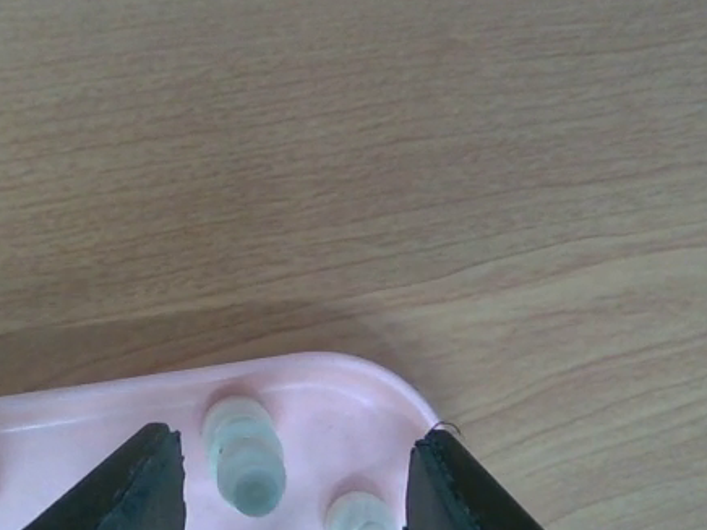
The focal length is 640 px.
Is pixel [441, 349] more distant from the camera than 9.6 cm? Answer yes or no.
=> Yes.
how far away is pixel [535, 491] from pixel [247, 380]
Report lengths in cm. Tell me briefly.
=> Best guess: 8.4 cm.
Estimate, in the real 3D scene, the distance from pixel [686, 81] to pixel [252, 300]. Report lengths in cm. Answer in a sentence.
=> That's roughly 13.6 cm.
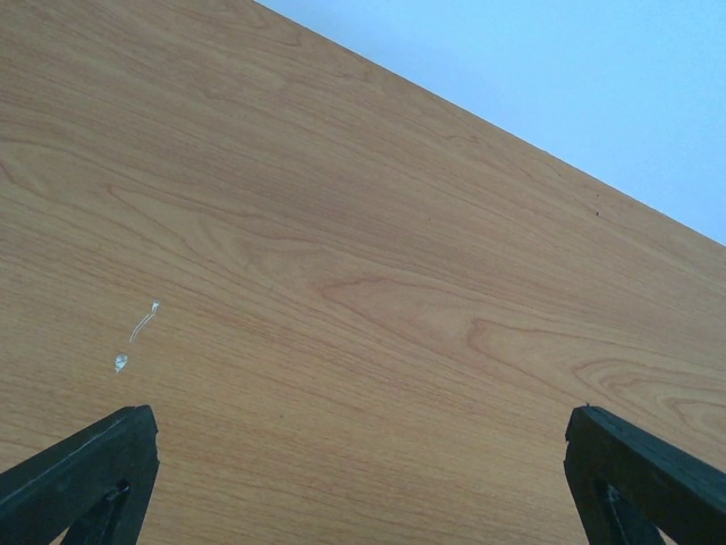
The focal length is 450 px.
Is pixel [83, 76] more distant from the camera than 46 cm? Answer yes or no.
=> No.
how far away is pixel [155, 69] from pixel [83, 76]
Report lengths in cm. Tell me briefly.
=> Best guess: 4.4 cm.
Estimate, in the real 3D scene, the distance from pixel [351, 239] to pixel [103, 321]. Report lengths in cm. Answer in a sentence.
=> That's roughly 15.3 cm.
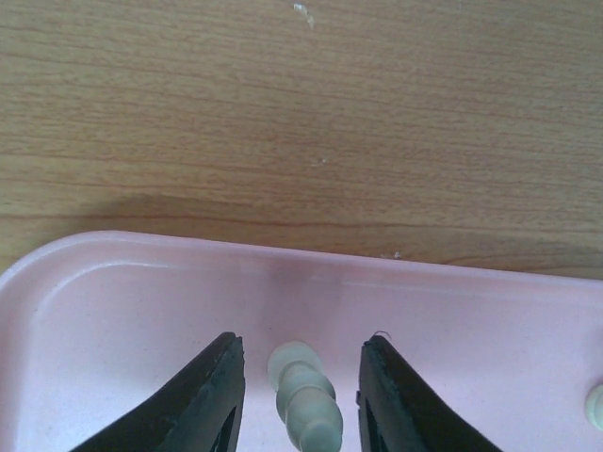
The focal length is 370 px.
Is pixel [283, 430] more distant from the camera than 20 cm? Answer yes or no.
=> No.
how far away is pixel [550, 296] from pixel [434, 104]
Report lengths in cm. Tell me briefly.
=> Best guess: 7.6 cm.
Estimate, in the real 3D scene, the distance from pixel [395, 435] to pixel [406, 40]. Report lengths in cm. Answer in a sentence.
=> That's roughly 11.4 cm.
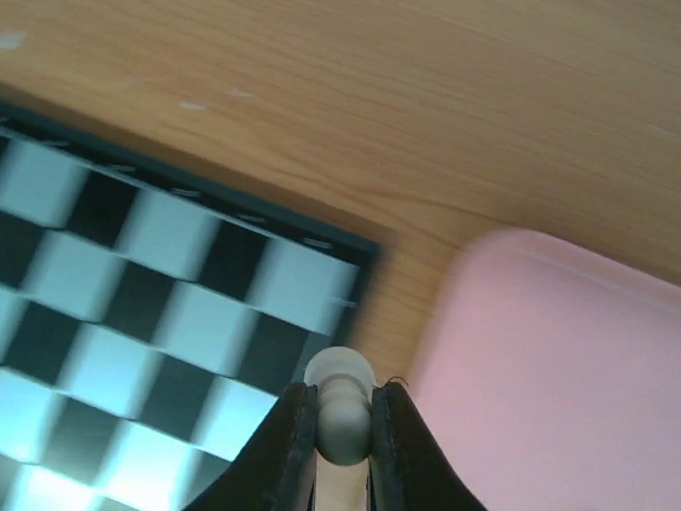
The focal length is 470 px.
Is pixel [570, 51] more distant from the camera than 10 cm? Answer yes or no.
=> Yes.
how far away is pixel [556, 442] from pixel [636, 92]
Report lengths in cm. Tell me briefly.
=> Best guess: 17.5 cm.
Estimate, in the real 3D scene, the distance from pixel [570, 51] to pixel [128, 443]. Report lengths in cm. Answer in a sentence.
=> That's roughly 27.8 cm.
